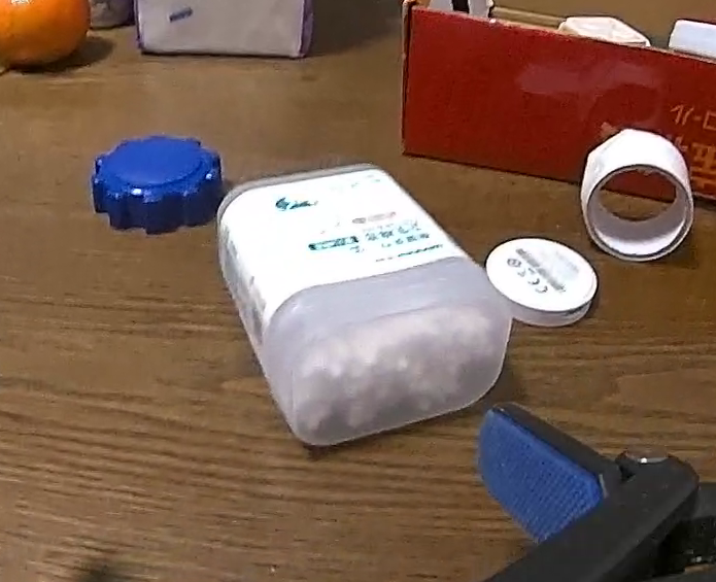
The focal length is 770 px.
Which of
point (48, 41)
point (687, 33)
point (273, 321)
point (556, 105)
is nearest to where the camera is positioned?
point (273, 321)

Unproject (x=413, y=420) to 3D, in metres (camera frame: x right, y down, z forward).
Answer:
(0.016, 0.036, 0.215)

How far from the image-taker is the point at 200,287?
261 millimetres

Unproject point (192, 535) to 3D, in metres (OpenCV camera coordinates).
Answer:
(-0.040, 0.062, 0.185)

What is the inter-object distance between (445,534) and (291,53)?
0.310 m

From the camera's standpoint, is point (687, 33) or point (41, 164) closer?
point (41, 164)

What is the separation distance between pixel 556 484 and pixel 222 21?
361mm

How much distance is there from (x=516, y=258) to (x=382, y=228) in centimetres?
7.0

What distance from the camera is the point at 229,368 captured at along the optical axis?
23.2 centimetres

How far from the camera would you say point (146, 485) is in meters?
0.195

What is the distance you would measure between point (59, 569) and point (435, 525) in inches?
3.75

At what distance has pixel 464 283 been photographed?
0.668 ft

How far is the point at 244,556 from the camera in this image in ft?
0.596

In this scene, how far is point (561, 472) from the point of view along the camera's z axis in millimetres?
113

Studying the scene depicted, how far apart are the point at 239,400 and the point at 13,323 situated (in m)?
0.083

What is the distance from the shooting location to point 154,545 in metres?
0.181

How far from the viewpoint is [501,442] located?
133mm

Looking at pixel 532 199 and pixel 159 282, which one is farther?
pixel 532 199

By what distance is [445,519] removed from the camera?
19.5 centimetres

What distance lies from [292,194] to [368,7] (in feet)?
1.042

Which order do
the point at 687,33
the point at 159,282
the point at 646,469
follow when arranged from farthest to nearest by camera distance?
1. the point at 687,33
2. the point at 159,282
3. the point at 646,469

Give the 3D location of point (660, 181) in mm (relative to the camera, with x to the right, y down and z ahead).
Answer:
(134, -45, 317)

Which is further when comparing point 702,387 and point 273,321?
point 702,387
